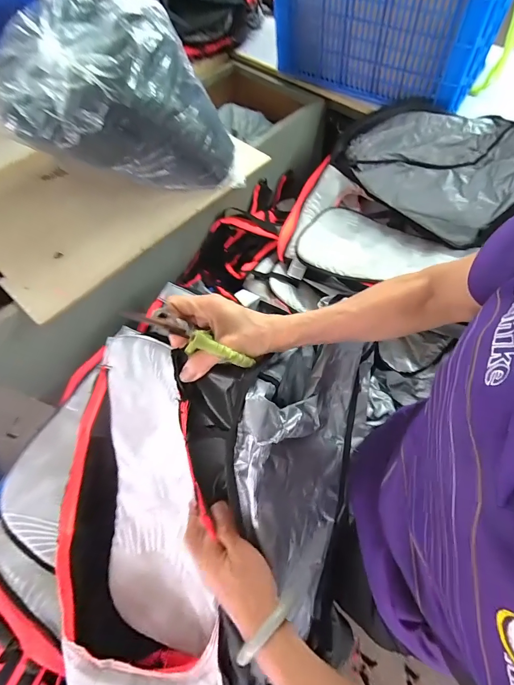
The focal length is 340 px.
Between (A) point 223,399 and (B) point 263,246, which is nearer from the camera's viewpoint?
(A) point 223,399

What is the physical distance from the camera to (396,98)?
881mm

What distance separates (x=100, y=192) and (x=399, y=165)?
2.518ft

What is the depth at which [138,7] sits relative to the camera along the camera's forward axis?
25.62 inches

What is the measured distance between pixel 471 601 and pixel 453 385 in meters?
0.119

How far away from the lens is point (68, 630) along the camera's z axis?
533 millimetres

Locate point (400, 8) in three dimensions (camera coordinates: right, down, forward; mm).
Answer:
(359, -831, 754)

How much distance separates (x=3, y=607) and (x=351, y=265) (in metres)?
0.947

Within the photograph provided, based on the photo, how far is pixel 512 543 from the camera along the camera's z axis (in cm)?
16.1

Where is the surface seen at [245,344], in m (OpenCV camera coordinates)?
(-0.007, 0.000, 0.331)

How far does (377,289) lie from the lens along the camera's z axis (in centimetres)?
36.4

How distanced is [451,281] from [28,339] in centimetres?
85.9

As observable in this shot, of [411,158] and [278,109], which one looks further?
[278,109]

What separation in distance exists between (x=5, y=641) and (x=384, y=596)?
0.650m

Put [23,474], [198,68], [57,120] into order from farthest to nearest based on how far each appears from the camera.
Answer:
[198,68]
[23,474]
[57,120]

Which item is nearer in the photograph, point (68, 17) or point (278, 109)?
point (68, 17)

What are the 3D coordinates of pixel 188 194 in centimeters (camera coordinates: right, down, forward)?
(-16.3, -37.7, 84.4)

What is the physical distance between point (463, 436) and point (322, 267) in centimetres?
66.7

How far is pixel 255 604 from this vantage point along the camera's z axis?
31.9cm

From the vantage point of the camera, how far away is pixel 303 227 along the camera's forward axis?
94.0 centimetres

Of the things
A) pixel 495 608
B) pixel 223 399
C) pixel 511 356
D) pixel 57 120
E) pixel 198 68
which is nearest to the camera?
pixel 495 608

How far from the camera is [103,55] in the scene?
0.642 m

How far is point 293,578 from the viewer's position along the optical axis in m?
0.402
